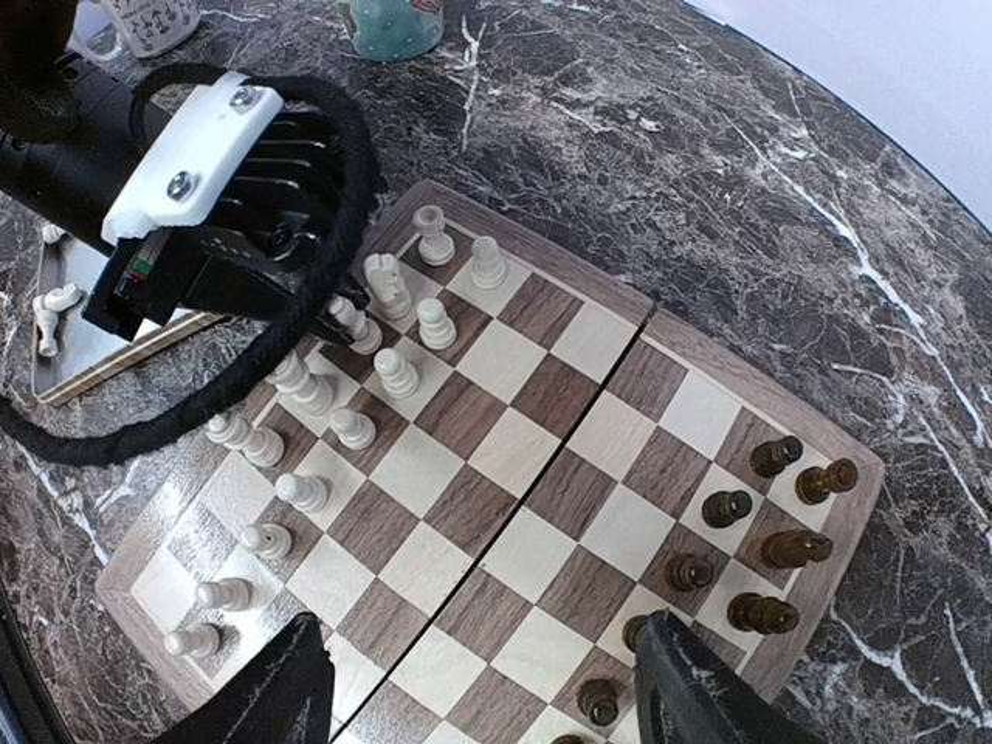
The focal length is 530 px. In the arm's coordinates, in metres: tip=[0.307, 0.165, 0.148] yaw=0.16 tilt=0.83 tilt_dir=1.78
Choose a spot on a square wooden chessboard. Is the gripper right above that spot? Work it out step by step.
Square wooden chessboard: pixel (481, 557)
Going straight down, the gripper lands at: (498, 609)
Error right in the image: about -0.007 m
Error up in the image: about 0.021 m
Image right, in the arm's axes = (cos(yaw), sin(yaw)) = (cos(0.16), sin(0.16)) = (0.987, 0.159)
Image up, in the arm's axes = (-sin(yaw), cos(yaw)) = (-0.159, 0.987)
Move = error right * image right + error up * image up = -0.007 * (0.987, 0.159) + 0.021 * (-0.159, 0.987) = (-0.010, 0.020) m
Goal = tip + move = (0.307, 0.165) + (-0.010, 0.020) = (0.297, 0.185) m
Length of the move = sqrt((-0.010)^2 + 0.020^2) = 0.022 m
Lined up (within 0.02 m)? 0.022 >= 0.02, so no
